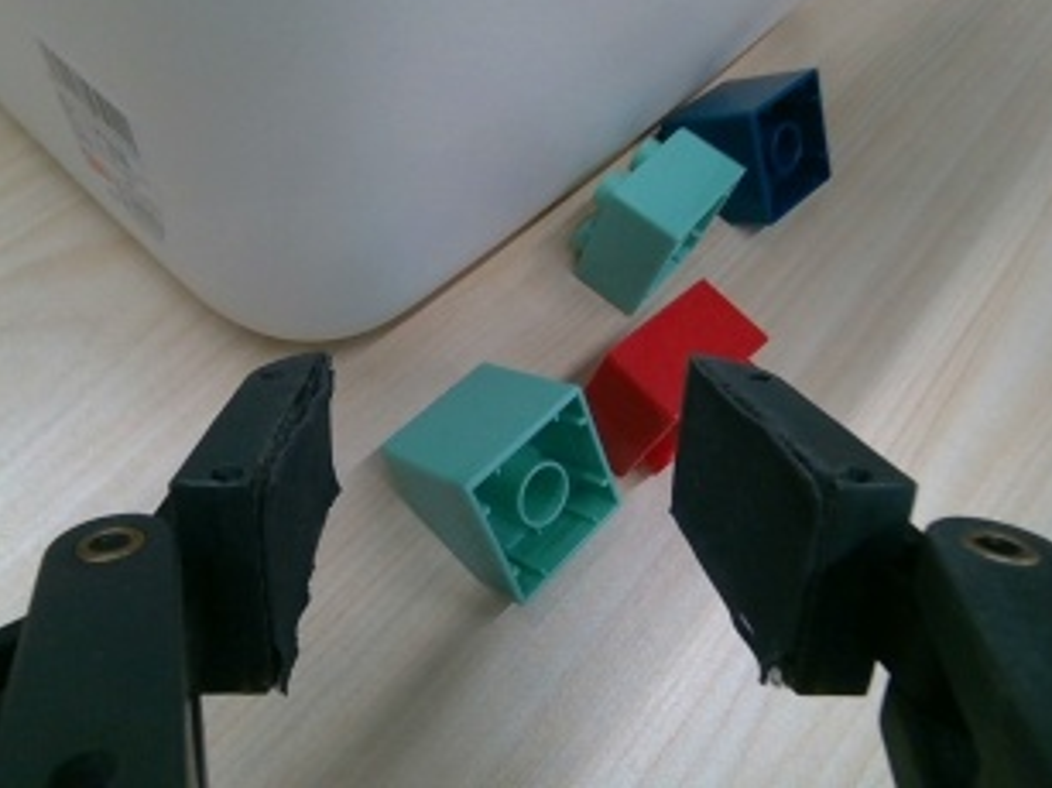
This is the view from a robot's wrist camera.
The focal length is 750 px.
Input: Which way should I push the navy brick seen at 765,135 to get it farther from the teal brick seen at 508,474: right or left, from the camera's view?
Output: Right
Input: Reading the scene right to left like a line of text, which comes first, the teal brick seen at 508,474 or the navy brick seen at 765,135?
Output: The navy brick
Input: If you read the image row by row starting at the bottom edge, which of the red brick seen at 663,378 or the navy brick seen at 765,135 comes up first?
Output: The red brick
